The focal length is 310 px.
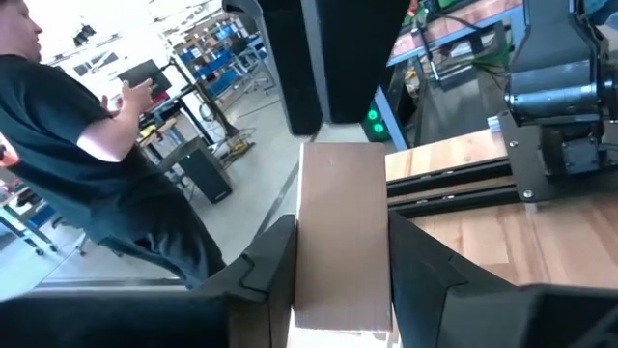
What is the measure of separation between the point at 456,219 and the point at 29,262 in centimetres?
459.1

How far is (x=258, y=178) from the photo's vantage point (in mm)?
3179

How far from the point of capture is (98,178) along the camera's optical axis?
929mm

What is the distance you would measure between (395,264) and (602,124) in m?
0.35

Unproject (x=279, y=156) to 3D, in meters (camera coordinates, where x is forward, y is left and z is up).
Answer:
(3.360, 0.338, 0.225)

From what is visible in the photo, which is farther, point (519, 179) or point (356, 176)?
point (519, 179)

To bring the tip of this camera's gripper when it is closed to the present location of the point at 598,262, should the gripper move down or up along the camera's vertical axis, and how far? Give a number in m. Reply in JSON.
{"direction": "down", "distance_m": 0.058}

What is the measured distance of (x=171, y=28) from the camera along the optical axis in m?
4.38

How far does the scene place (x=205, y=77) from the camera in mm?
4710

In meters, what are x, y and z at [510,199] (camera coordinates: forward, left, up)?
(0.376, -0.241, -0.027)

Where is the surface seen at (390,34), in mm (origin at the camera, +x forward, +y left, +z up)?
(79, -20, 36)

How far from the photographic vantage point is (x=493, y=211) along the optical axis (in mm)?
381

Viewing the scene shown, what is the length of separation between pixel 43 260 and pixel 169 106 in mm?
2225

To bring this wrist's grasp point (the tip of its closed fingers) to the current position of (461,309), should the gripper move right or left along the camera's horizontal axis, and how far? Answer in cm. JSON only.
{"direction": "right", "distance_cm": 1.8}

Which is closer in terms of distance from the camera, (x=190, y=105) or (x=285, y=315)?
(x=285, y=315)

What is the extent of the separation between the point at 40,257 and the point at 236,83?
347.1 centimetres

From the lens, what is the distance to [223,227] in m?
2.75

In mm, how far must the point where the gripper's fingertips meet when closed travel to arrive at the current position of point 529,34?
291

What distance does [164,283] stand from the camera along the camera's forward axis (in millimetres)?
2244

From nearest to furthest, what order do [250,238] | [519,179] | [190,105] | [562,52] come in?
[562,52] < [519,179] < [250,238] < [190,105]

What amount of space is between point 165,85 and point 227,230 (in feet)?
8.23

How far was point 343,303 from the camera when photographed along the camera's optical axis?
0.09 metres

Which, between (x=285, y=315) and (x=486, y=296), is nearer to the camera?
(x=486, y=296)

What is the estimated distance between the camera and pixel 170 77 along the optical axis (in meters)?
4.13

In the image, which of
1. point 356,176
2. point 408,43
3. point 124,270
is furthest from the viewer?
point 124,270

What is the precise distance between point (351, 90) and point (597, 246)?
33.9cm

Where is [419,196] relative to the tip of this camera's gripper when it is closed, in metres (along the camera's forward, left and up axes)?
(0.344, -0.147, -0.009)
